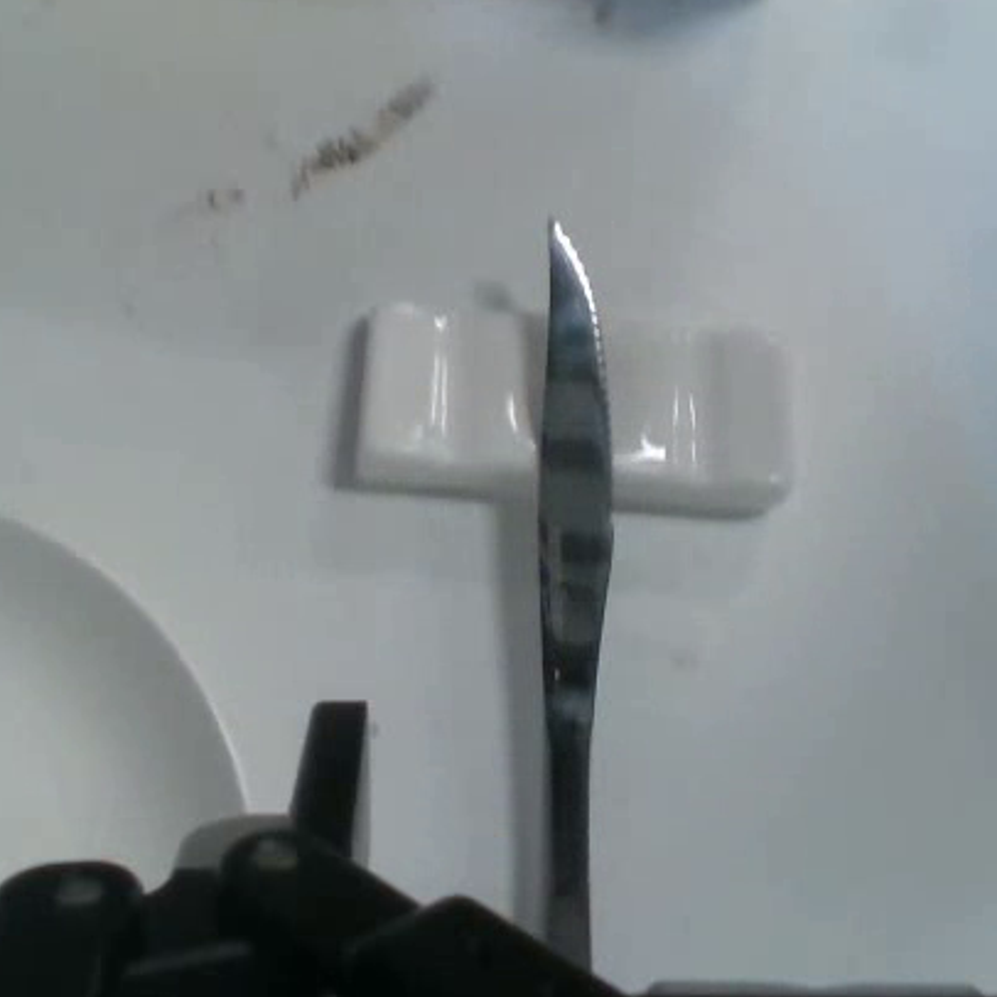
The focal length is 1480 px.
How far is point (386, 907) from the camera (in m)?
0.121
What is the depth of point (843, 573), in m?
0.352
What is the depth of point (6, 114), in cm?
35.7
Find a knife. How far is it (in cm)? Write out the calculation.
Position in the image: (575, 416)
Opposite edges: (541, 594), (605, 594)
Span in the image = 605 - 541 = 64 px
True span ~ 1.4 cm
Distance = focal length * true span / span in the image = 1480 * 1.4 / 64 = 32.4 cm
